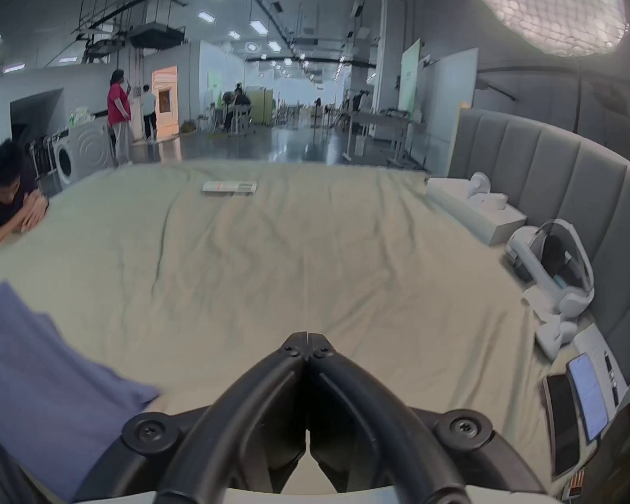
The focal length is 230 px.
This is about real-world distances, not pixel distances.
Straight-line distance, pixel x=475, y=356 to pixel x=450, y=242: 29.2 cm.
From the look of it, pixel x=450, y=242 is 46.1 cm from the camera.
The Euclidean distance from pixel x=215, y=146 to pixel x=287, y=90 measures 309.9 cm.
